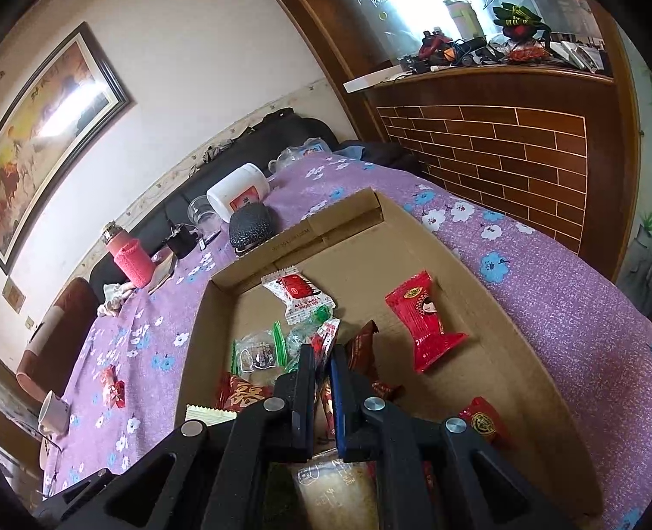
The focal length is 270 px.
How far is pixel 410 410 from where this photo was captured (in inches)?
4.86

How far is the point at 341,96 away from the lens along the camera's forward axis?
1.359 metres

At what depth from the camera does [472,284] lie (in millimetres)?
130

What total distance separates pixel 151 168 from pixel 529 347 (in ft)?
6.215

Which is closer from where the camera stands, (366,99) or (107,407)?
(107,407)

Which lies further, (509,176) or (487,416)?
(509,176)

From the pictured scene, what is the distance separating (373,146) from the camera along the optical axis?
116.4cm

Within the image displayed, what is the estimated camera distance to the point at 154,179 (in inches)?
55.34

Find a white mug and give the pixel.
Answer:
[53,414]

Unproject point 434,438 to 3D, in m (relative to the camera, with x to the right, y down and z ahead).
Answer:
(0.034, 0.052, 0.063)

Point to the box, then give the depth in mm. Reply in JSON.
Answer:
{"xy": [514, 329], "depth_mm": 96}

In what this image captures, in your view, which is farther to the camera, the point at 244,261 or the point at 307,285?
the point at 244,261

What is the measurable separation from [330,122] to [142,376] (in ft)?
5.846

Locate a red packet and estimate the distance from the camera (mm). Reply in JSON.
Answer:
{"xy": [420, 317], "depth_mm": 148}

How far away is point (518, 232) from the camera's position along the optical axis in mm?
163

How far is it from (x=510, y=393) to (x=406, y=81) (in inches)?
40.10

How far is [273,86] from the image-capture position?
142.7cm

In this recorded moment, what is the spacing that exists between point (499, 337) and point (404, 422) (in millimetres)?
78

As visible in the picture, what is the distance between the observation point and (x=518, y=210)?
2.254ft

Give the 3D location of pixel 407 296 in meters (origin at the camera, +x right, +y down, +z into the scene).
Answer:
(0.054, 0.020, 0.168)
